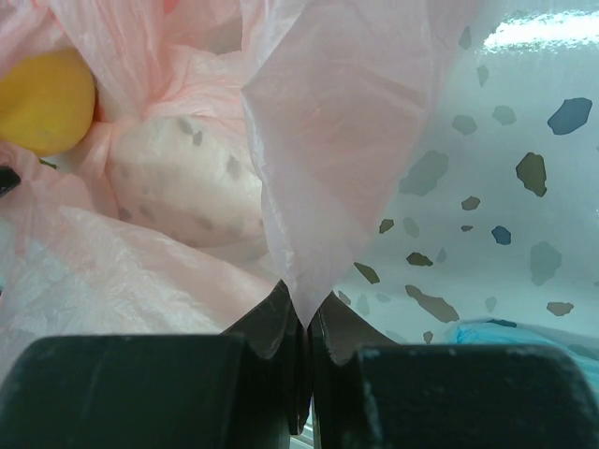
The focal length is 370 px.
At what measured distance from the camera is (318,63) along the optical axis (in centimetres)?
17.7

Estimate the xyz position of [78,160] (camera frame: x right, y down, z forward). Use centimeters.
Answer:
(-18.1, -5.5, 28.9)

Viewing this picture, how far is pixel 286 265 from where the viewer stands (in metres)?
0.12

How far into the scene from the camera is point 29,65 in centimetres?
23.1

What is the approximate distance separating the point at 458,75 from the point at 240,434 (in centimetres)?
17.2

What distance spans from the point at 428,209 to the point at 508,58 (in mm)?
74

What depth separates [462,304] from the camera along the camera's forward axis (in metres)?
0.19

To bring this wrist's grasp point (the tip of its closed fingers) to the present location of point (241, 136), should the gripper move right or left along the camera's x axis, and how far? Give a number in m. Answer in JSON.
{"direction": "left", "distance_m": 0.039}

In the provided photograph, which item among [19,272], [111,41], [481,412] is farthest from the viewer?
[19,272]

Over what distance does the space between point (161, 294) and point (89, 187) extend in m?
0.13

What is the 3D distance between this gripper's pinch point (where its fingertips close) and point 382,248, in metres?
0.07

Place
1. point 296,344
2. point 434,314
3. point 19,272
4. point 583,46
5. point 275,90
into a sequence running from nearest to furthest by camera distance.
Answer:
point 296,344 < point 583,46 < point 275,90 < point 434,314 < point 19,272

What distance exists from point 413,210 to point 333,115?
0.06 m

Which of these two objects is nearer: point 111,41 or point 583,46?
point 583,46

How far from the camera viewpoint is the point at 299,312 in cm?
9.5

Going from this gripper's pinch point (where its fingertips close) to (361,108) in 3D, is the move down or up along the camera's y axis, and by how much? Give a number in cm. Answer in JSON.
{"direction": "up", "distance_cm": 7.7}

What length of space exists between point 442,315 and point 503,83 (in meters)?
0.12

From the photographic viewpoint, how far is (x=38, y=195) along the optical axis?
0.26 meters

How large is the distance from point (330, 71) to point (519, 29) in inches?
3.18

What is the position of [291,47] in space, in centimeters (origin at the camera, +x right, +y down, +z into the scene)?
(-0.7, -8.8, 17.6)

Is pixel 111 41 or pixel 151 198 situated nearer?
pixel 111 41

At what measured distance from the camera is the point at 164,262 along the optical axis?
0.743 ft

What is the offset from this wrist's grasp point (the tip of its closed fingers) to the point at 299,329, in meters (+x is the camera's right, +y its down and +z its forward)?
(0.000, 0.006, -0.062)

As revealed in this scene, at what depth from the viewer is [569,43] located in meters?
0.14

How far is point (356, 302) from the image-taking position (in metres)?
0.22

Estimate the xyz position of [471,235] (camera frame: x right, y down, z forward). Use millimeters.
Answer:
(80, 2, 180)

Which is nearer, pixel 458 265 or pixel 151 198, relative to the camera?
pixel 458 265
